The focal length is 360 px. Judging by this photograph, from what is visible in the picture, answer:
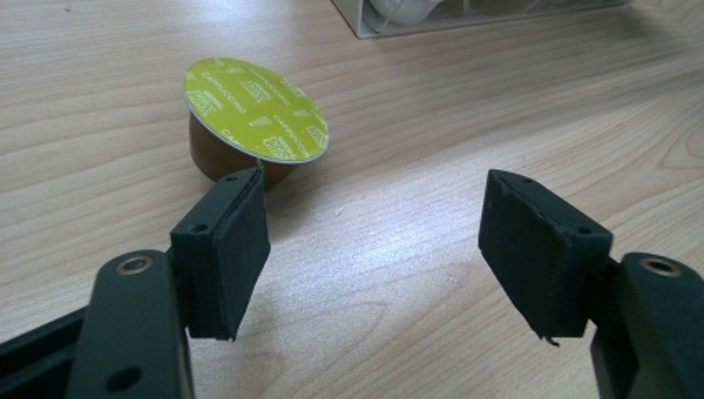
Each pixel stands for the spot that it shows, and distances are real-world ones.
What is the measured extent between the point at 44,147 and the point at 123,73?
50mm

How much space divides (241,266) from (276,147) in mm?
48

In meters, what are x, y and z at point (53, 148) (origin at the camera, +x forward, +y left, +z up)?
(0.145, 0.121, 0.021)

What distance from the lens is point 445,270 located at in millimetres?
143

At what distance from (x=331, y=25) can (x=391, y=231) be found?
0.466 feet

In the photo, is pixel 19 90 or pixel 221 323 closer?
pixel 221 323

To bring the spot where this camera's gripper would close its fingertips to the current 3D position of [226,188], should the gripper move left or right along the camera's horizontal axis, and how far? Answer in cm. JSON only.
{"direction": "left", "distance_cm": 3.5}

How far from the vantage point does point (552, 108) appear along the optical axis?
20.9 centimetres

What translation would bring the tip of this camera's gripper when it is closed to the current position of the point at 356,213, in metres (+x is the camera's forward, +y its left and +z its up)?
(0.043, 0.003, -0.010)

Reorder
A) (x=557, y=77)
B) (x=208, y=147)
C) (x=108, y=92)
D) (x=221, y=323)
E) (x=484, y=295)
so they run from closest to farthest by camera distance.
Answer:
(x=221, y=323)
(x=208, y=147)
(x=484, y=295)
(x=108, y=92)
(x=557, y=77)

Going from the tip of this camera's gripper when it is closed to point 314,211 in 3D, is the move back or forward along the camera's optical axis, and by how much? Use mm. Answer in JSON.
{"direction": "forward", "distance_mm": 40}

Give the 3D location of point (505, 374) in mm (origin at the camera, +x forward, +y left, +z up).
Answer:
(124, -53, -61)

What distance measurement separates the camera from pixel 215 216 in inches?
2.97

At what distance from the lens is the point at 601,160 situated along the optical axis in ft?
0.630

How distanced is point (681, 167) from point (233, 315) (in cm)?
24.6

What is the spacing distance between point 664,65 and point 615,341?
28.7 centimetres

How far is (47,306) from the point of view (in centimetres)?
11.4

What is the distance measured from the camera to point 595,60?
24.7 centimetres

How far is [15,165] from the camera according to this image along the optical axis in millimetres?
138

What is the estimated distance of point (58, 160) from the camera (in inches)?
5.61

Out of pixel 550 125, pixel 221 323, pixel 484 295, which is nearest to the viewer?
pixel 221 323

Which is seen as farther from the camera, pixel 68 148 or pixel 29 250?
pixel 68 148

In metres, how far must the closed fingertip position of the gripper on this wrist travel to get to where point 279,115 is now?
0.044

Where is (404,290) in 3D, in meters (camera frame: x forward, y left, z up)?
(0.136, -0.020, -0.034)

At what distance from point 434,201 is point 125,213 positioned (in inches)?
4.90

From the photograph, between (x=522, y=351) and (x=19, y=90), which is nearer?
(x=522, y=351)

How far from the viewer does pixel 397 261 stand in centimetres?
14.2
